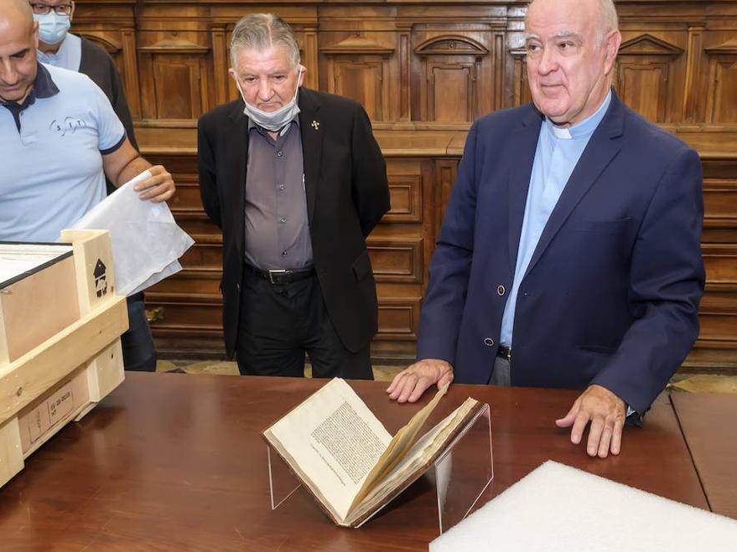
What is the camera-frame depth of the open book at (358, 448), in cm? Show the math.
Opposite edges: (331, 519), (476, 399)
Actual size across the view ≈ 32.8 cm
Size in pixels = √((476 − 331)² + (519 − 399)²) = 188 px
Focal length ≈ 770 px
Distance = focal length × actual size / size in pixels = 770 × 32.8 / 188 = 134.3 cm
